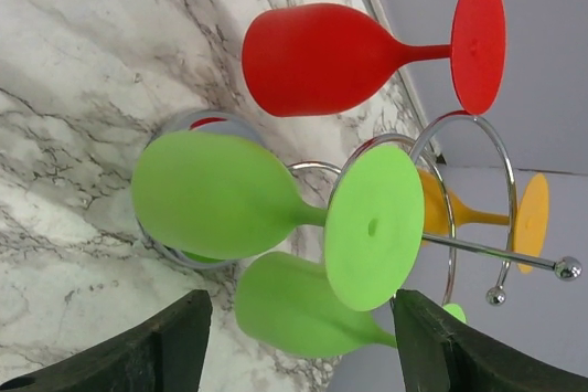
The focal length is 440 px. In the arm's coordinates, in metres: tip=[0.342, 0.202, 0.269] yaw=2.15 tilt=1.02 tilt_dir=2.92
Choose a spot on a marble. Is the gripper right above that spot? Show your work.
Marble: at (81, 63)
Where the gripper would land: (40, 215)
Offset right in the image ≈ 0.040 m
Offset up in the image ≈ 0.104 m
Image right, in the arm's axes = (cos(yaw), sin(yaw)) = (cos(2.15), sin(2.15)) = (-0.547, 0.837)
Image up, in the arm's axes = (-sin(yaw), cos(yaw)) = (-0.837, -0.547)
Move = offset right · image right + offset up · image up = 0.040 · (-0.547, 0.837) + 0.104 · (-0.837, -0.547) = (-0.109, -0.023) m
Target = tip + move = (0.342, 0.202) + (-0.109, -0.023) = (0.233, 0.179) m
Distance to move = √((-0.109)² + (-0.023)²) = 0.111 m
Lined up (within 0.02 m)? 0.111 ≥ 0.02, so no
